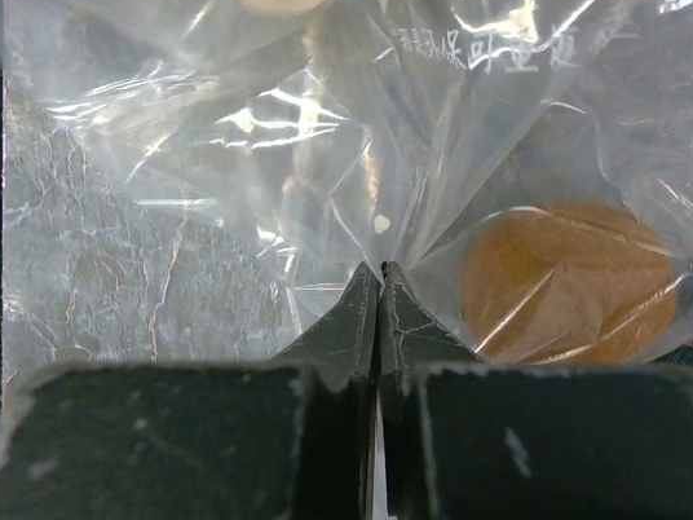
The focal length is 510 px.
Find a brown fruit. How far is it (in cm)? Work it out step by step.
Position in the image: (570, 283)
Endpoints: (462, 283), (674, 283)
Size in pixels = 674 − 462 = 212 px
Real size ≈ 7.6 cm
Distance from the camera = focal length × real size / size in pixels = 510 × 7.6 / 212 = 18.3 cm
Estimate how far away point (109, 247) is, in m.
0.20
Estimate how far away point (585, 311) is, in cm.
17.9
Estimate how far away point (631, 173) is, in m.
0.19
